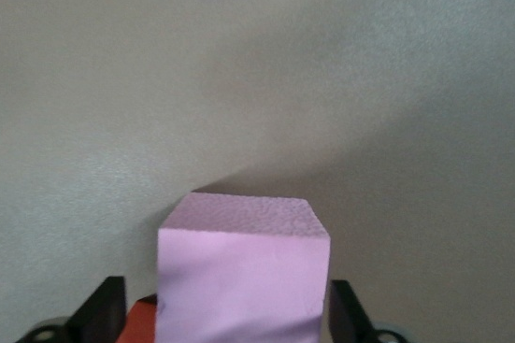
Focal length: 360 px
> Give the fingertip-relative position of the pink block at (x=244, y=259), gripper frame.
Move the gripper 8 mm to the right, 33 mm up and 38 mm back.
